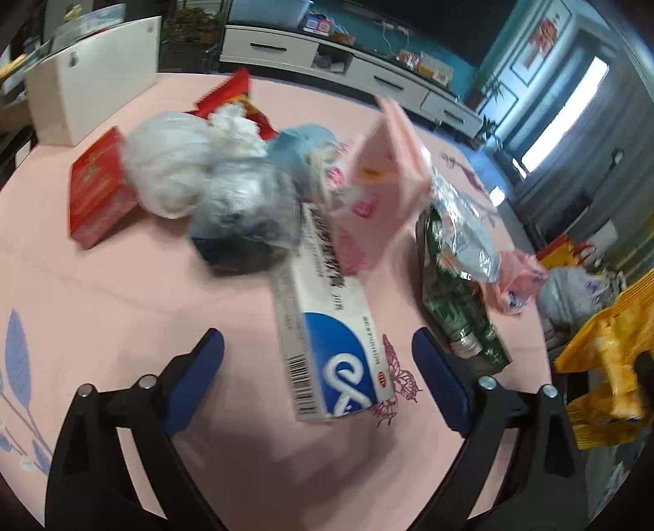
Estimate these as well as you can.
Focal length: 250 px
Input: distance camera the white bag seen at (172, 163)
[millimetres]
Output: Maybe 114 mm.
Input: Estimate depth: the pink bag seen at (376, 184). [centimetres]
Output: It's 10.4 cm away.
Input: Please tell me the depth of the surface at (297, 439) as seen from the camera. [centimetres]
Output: Estimated at 11.3 cm.
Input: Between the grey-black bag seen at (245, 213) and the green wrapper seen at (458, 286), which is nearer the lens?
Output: The grey-black bag, by the look of it.
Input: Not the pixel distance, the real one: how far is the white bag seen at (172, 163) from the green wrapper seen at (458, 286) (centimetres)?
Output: Approximately 19.3 cm.
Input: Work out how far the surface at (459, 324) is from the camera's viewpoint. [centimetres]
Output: 15.0 cm, roughly.
